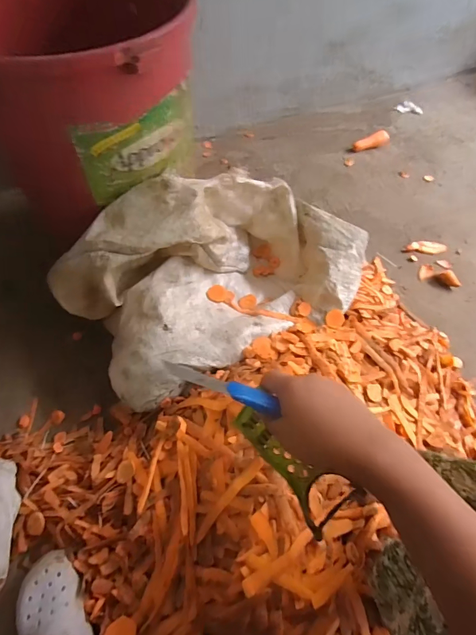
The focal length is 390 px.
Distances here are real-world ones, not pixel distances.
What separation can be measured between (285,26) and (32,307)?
109.7cm

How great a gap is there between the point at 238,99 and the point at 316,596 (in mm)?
1306

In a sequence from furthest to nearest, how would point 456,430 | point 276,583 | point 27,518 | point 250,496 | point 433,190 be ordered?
point 433,190
point 456,430
point 27,518
point 250,496
point 276,583

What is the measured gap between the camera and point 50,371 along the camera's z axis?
84.9cm

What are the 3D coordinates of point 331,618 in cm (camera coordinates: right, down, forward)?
(11.9, 38.2, 49.2)

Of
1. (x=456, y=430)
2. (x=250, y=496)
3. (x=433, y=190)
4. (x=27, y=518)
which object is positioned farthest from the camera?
(x=433, y=190)

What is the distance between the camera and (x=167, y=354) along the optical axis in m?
0.686

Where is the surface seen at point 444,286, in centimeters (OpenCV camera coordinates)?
(53.7, -8.0, 100.8)

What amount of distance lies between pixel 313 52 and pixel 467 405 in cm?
117.5

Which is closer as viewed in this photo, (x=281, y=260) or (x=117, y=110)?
(x=117, y=110)

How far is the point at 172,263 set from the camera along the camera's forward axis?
2.542 feet

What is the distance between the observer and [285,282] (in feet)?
2.874

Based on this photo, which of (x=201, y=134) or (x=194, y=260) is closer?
(x=194, y=260)

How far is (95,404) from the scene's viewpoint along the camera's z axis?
2.612 feet

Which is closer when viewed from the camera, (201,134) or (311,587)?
(311,587)

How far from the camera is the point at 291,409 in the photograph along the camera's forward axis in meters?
0.301

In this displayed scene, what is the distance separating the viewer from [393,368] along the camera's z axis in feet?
2.487

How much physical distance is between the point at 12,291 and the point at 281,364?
0.730 meters

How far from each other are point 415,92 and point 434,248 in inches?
35.20

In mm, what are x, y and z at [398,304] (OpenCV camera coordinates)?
(403, -34, 971)

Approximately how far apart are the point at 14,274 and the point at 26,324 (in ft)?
0.479

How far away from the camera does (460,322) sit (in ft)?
3.153

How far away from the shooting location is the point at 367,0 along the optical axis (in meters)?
1.239
